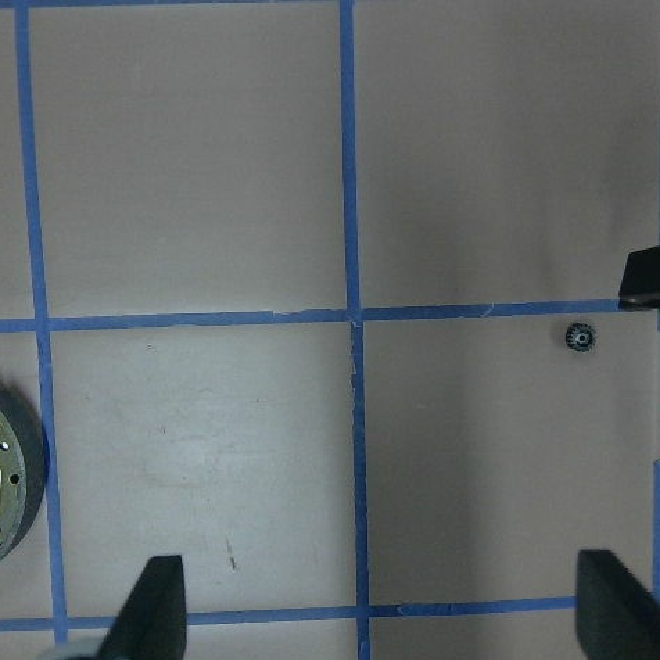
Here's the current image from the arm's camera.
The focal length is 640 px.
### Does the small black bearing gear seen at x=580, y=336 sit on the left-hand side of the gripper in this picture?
No

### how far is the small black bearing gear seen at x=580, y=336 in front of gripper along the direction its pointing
13.5 inches

